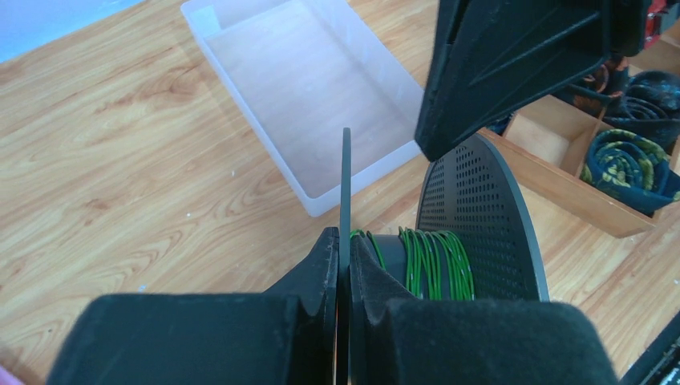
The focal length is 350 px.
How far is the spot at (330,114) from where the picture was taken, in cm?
Depth: 42.2 cm.
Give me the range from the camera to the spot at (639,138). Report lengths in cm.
It's 36.7 cm away.
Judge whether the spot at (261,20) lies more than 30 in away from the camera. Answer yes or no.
no
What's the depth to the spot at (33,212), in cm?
The camera is 36.1 cm from the spot at (33,212).
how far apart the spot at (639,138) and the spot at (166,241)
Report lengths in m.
I get 0.514 m.
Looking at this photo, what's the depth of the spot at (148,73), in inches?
Depth: 16.9 in.
